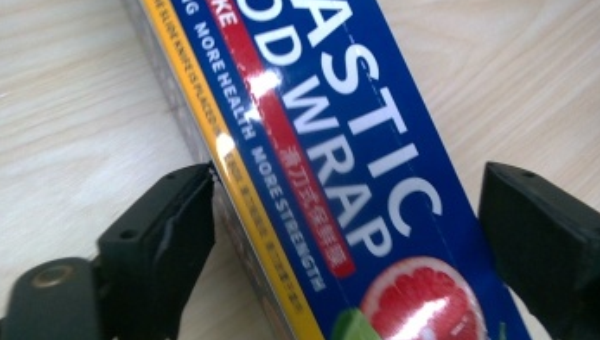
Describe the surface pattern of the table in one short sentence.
It has a pale wood-grain pattern.
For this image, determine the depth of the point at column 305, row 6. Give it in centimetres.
Around 10.0 centimetres.
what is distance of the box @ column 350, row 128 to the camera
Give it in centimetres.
Around 10.1 centimetres.
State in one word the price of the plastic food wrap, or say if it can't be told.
Unknown
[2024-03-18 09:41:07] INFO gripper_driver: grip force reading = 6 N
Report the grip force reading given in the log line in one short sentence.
The grip force reading is 6 N.
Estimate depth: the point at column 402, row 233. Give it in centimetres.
Around 10.1 centimetres.
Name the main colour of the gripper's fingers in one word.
Black
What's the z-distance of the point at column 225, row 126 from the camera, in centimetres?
Around 9.4 centimetres.
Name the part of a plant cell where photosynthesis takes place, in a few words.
The chloroplast
